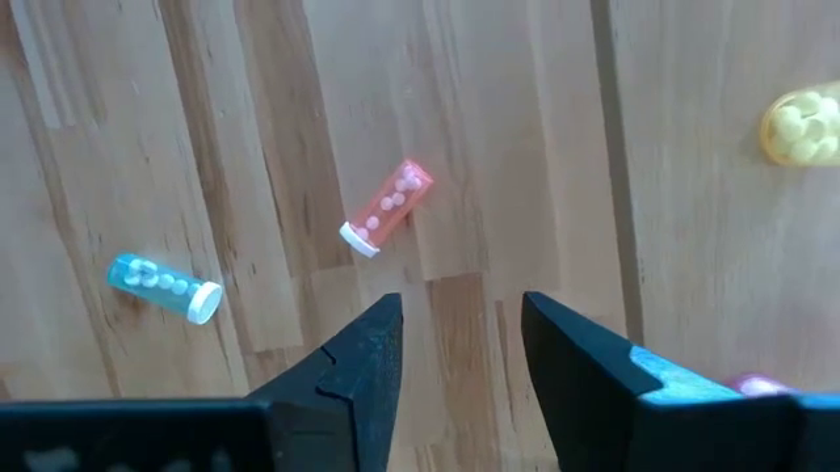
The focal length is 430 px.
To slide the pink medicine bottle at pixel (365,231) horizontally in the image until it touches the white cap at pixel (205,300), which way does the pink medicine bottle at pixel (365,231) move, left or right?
left
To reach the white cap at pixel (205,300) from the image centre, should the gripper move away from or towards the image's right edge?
away from
